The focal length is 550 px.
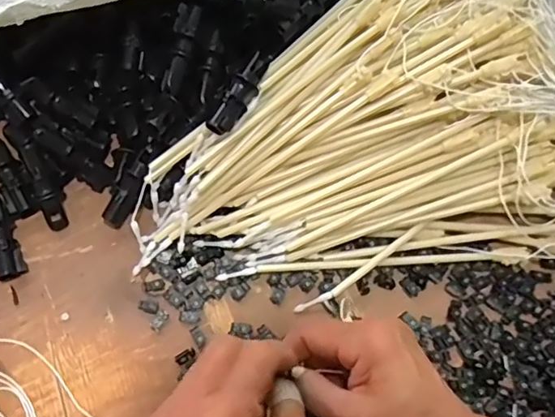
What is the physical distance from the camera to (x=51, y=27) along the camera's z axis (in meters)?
0.415

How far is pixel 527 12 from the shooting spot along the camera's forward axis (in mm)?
420

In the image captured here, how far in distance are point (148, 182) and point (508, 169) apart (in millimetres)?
263

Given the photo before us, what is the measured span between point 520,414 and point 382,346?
0.159 m

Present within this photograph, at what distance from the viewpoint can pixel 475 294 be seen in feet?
1.414

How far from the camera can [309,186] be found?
429 mm

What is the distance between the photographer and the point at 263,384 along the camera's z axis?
0.281 m

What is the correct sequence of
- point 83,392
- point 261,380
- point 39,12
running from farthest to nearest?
point 83,392 > point 39,12 > point 261,380

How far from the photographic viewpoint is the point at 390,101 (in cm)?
41.2

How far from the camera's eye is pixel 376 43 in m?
0.411

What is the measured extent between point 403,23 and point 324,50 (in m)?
0.063

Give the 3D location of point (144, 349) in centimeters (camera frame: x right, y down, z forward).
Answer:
(-9.8, 10.3, 39.9)

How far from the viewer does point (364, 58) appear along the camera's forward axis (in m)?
0.411

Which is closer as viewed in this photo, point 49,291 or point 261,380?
point 261,380

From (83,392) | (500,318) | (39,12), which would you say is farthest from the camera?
(500,318)

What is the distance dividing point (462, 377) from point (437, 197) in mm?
130

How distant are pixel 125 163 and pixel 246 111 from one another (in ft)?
0.340

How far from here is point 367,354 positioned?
307mm

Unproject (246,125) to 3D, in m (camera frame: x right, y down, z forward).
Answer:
(-0.023, -0.061, 0.403)

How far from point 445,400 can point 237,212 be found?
19.2cm

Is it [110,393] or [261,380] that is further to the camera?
[110,393]

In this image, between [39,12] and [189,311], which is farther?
[189,311]

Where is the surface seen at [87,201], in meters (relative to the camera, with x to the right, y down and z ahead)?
(-0.154, -0.006, 0.434)
